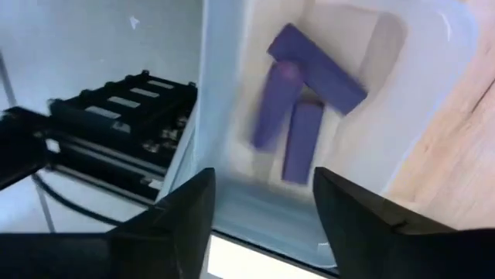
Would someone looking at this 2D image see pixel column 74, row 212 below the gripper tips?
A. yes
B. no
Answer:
A. yes
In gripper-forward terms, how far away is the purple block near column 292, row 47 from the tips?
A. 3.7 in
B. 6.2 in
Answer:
A. 3.7 in
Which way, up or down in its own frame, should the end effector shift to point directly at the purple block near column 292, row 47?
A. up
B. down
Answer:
A. up
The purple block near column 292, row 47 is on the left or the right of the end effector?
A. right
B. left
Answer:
A. right
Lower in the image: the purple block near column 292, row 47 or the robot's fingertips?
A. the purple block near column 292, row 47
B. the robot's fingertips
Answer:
B. the robot's fingertips
